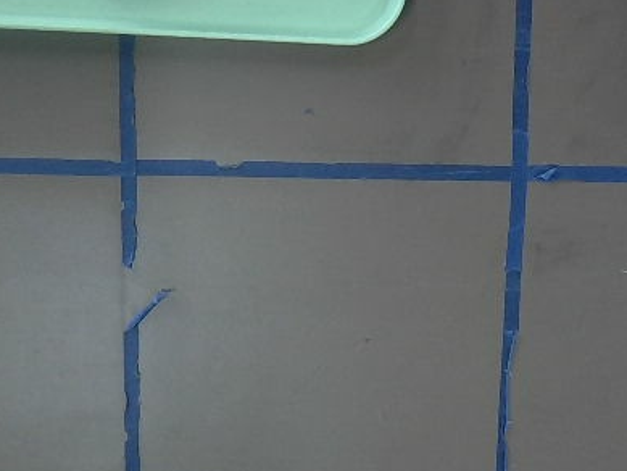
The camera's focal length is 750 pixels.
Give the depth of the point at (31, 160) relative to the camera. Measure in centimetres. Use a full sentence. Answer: Relative to the camera, the point at (31, 160) sits at a depth of 48.2 cm.
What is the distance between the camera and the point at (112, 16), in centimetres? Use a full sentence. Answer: The point at (112, 16) sits 46.4 cm from the camera.
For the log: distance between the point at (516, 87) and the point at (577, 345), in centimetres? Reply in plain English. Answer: Straight-line distance, the point at (516, 87) to the point at (577, 345): 17.2 cm.
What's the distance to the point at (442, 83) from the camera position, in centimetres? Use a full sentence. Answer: The camera is separated from the point at (442, 83) by 45.8 cm.
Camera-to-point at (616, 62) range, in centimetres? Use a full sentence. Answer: The camera depth at the point at (616, 62) is 44.8 cm.
